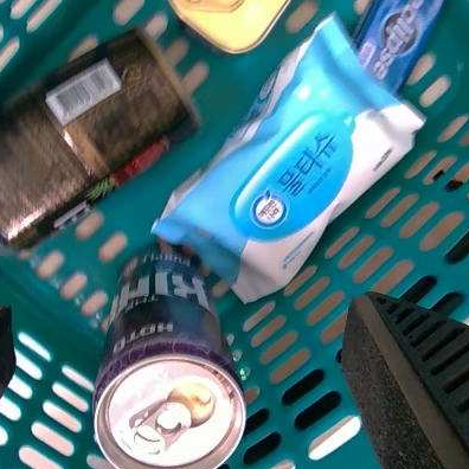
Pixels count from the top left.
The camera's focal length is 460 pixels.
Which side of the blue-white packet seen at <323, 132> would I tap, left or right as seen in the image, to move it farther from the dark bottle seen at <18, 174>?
Left

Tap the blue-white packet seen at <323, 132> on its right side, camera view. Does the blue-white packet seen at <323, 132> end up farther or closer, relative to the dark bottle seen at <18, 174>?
Closer

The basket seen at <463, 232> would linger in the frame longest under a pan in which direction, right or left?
Right

